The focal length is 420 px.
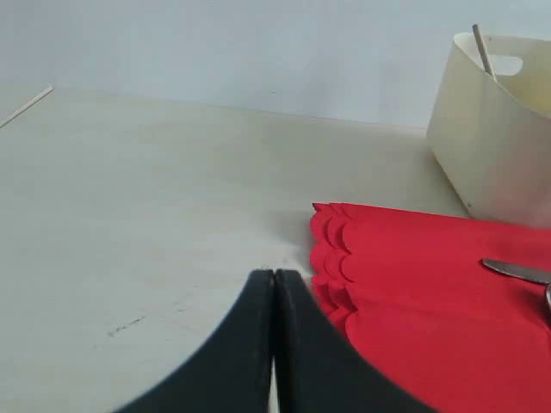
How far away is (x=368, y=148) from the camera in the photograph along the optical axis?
0.622 metres

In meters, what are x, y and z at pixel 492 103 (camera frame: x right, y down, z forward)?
(0.218, -0.084, 0.427)

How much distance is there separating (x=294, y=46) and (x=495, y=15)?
0.285m

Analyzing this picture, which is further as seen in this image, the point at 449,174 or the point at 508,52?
the point at 508,52

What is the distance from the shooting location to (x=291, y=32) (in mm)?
630

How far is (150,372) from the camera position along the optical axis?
0.944 feet

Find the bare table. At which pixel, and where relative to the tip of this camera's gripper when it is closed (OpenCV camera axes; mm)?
(155, 198), offset (-130, -20, 338)

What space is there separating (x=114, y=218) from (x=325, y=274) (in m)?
0.214

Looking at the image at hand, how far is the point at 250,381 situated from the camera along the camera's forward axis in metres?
0.066

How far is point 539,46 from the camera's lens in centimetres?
59.1

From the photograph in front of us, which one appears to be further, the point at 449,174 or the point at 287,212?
the point at 449,174

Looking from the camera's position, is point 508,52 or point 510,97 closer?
point 510,97

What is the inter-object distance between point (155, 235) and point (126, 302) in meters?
0.084

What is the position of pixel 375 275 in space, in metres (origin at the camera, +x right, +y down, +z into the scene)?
(0.089, 0.077, 0.370)

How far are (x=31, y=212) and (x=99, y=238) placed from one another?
8.3 cm

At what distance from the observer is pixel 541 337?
0.326 meters

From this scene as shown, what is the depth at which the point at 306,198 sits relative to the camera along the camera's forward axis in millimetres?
490

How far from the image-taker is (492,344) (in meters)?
0.318
